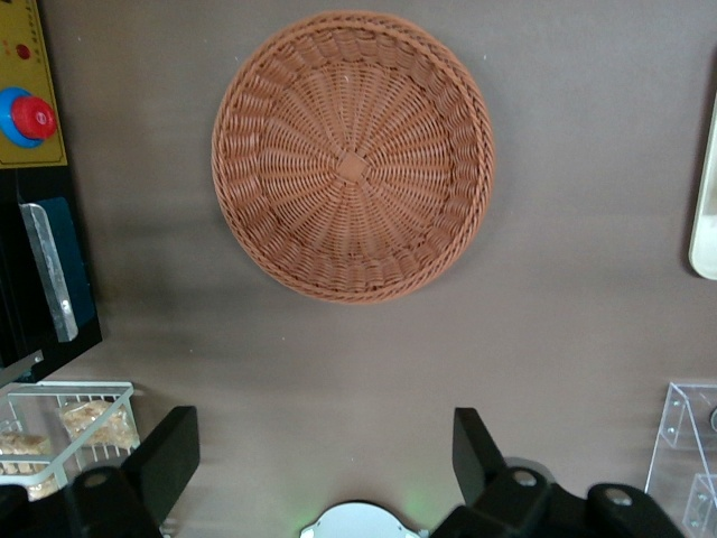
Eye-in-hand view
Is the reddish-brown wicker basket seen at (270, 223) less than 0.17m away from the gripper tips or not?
no
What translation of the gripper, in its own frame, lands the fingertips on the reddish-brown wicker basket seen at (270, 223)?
0.094m to the left, 0.053m up, 0.367m forward
